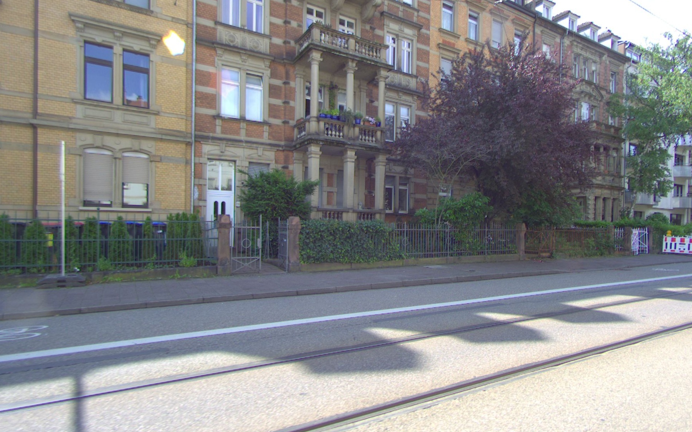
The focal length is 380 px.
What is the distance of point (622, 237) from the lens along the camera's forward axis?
21338mm

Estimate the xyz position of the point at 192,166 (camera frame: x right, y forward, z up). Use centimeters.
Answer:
(-623, 1555, 191)

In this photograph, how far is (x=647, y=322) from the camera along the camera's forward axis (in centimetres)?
601

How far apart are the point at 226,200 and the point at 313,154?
426 cm

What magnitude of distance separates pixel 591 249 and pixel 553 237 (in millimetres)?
2923

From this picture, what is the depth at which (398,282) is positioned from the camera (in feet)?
32.6

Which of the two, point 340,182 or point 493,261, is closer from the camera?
point 493,261

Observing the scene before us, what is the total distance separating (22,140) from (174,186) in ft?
15.8

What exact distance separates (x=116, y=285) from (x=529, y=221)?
2106 centimetres

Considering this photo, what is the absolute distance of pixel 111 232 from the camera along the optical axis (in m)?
9.39

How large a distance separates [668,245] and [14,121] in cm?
3205

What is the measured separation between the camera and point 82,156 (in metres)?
13.7

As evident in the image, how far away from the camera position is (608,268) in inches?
549

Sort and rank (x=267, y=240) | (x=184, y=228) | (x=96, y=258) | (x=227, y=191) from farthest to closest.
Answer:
(x=227, y=191)
(x=267, y=240)
(x=184, y=228)
(x=96, y=258)

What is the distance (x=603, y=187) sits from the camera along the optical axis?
2811 centimetres

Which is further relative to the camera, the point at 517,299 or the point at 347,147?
the point at 347,147

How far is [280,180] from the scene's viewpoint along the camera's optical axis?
13243 millimetres

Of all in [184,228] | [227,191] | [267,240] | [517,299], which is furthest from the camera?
[227,191]

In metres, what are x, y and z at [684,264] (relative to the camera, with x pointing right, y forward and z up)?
(13.97, 15.68, -1.93)

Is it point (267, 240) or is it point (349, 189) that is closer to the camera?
point (267, 240)

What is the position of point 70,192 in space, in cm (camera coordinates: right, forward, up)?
(-957, 1334, 76)

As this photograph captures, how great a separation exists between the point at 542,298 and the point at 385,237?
600 cm

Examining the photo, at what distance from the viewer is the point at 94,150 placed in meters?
13.9
